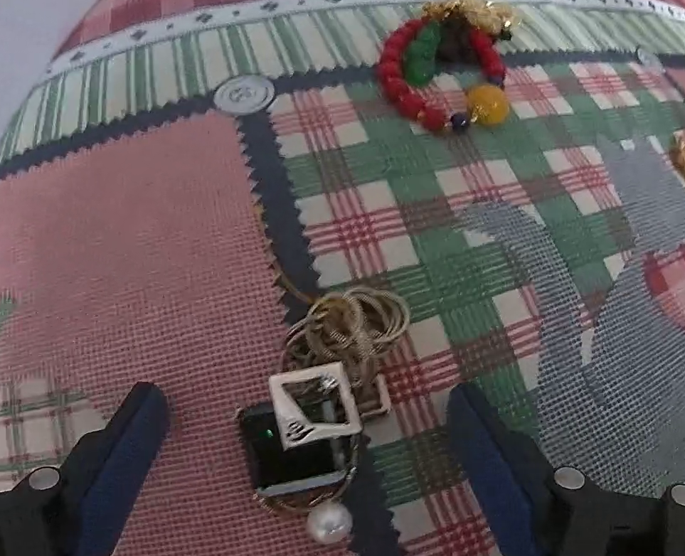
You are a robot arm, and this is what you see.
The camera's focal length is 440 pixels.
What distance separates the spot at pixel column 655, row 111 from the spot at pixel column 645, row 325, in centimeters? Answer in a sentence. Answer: The spot at pixel column 655, row 111 and the spot at pixel column 645, row 325 sit about 12.6 centimetres from each other.
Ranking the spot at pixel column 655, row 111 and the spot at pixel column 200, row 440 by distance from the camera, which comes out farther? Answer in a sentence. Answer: Looking at the spot at pixel column 655, row 111 and the spot at pixel column 200, row 440, the one further back is the spot at pixel column 655, row 111.
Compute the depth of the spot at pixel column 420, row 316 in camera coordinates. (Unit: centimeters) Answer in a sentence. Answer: Relative to the camera, the spot at pixel column 420, row 316 sits at a depth of 12.6 centimetres.
